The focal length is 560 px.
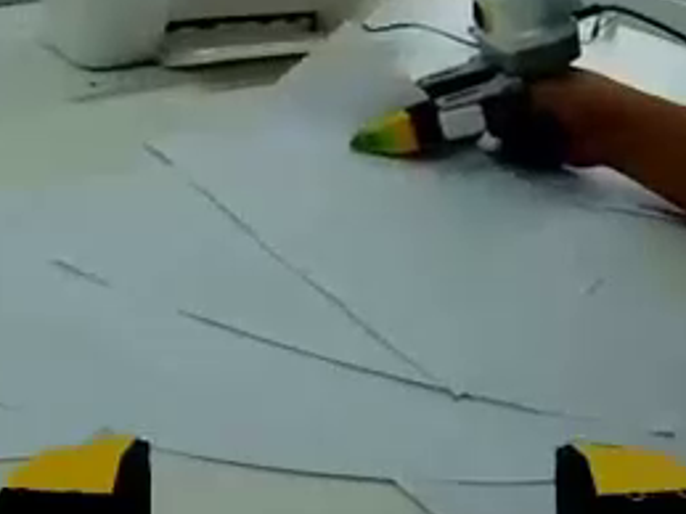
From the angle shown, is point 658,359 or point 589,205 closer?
point 658,359

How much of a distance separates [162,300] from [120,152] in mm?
167

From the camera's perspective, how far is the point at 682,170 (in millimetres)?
342

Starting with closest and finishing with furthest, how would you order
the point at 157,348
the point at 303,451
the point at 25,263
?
the point at 303,451, the point at 157,348, the point at 25,263

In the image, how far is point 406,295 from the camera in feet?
0.884

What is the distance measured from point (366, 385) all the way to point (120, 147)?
26.0 centimetres

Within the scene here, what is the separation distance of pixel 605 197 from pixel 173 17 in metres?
0.479

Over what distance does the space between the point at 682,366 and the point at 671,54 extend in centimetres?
140.4

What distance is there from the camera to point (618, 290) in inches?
11.48

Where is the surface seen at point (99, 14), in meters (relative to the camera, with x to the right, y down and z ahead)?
(-0.234, -0.225, 0.459)

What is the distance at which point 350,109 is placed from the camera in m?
0.424

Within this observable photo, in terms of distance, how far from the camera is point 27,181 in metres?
0.310

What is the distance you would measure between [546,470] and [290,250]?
0.168 metres

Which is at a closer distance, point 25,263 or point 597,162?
point 25,263

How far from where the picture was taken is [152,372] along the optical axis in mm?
206

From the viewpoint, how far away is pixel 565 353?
0.798 feet

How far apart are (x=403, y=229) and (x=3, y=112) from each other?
1.128 ft

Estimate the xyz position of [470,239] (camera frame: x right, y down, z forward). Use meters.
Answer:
(0.074, -0.009, 0.321)

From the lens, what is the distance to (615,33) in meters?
1.391

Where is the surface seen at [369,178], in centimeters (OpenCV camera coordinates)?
(1.8, -5.2, 37.3)

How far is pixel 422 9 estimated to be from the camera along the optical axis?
3.677 feet

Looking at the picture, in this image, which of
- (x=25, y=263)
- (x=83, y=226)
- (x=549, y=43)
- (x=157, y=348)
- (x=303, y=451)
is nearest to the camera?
(x=303, y=451)

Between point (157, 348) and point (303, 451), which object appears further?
point (157, 348)
